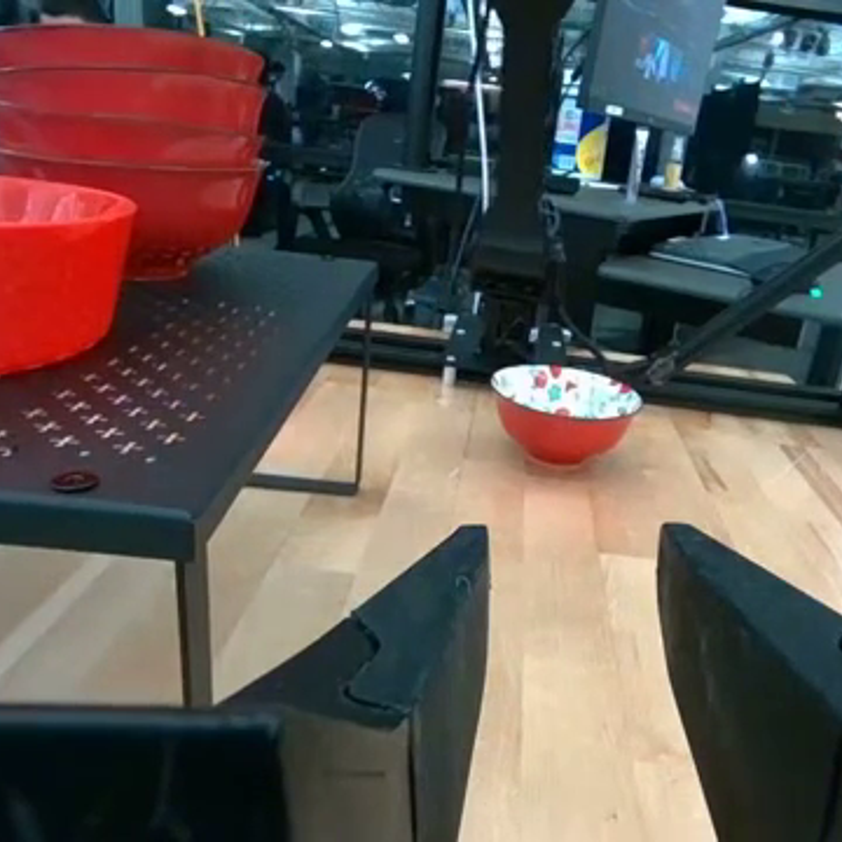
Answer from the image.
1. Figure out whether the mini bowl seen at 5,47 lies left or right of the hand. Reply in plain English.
The mini bowl seen at 5,47 is positioned to the gripper's left.
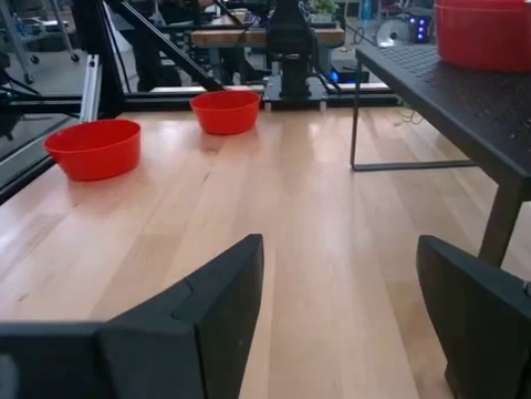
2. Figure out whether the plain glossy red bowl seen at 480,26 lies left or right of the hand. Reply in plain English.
The plain glossy red bowl seen at 480,26 is positioned to the gripper's right.
